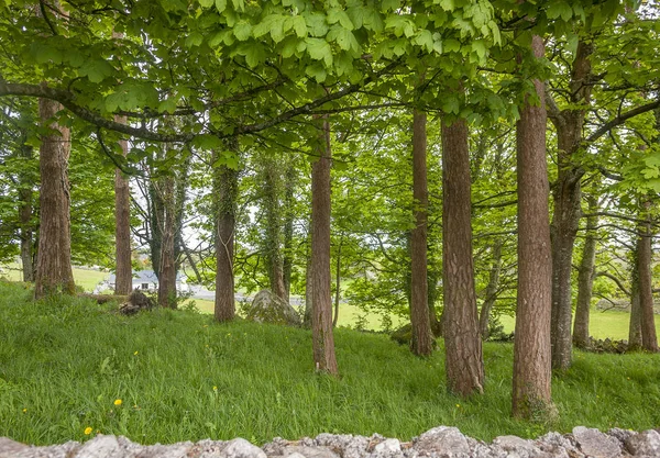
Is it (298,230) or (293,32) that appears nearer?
(293,32)

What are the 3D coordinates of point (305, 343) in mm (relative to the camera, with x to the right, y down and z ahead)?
(-485, 2243, 7652)

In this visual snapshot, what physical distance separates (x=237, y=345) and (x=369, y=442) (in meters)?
4.36

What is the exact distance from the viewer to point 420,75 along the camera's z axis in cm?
371

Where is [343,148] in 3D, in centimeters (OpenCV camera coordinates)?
(44, -257, 1248)

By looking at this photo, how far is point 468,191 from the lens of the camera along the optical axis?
5496 millimetres

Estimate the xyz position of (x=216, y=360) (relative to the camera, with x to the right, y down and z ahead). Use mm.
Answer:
(-1554, 1802, 5328)

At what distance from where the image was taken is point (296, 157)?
1127 cm

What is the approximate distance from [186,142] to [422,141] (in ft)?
18.5

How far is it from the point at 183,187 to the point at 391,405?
28.3 feet

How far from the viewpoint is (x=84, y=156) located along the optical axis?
14414mm

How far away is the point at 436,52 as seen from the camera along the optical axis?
262 centimetres

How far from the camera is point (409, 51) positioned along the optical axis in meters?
2.78

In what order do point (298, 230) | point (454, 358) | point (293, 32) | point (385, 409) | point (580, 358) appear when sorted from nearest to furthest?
point (293, 32) → point (385, 409) → point (454, 358) → point (580, 358) → point (298, 230)

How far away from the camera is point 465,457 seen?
2.53 m

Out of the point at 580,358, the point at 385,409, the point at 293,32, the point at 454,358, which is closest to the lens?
the point at 293,32

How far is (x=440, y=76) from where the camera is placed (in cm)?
370

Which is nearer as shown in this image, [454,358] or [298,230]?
[454,358]

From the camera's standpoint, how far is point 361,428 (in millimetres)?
3414

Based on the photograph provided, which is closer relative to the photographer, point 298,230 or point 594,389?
point 594,389

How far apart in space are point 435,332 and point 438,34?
10682mm

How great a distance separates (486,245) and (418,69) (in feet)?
38.0

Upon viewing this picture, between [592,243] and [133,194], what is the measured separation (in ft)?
53.3
